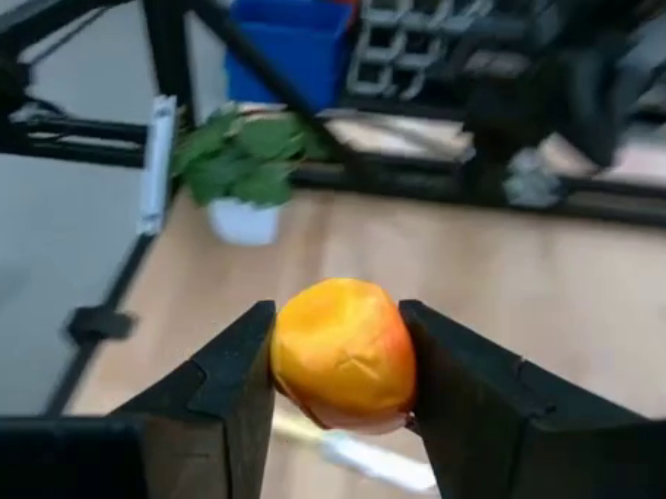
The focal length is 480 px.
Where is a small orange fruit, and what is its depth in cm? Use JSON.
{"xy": [345, 355], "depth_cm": 8.6}
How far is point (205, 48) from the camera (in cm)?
48.3
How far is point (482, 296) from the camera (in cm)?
46.7
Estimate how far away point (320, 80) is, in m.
2.060
